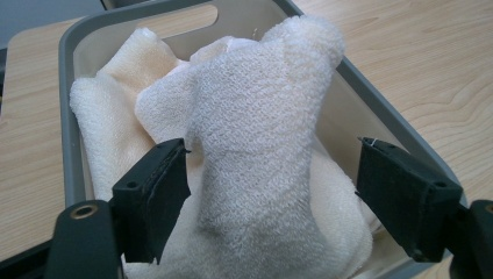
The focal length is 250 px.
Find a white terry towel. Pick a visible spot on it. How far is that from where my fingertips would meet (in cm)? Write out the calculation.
Where the fingertips would meet: pixel (268, 156), depth ≈ 11.4 cm
White terry towel: pixel (119, 142), depth ≈ 15.8 cm
Ahead = object depth - fingertip depth = 15.8 - 11.4 = 4.4 cm
Right of the fingertips ≈ -8.9 cm
Down from the fingertips ≈ -0.6 cm
Straight-line distance = sqrt(ahead^2 + right^2 + down^2) = sqrt(4.4^2 + (-8.9)^2 + (-0.6)^2) = 9.9 cm
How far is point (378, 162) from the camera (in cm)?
8.8
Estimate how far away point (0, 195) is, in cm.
22.6
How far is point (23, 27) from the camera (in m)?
1.122
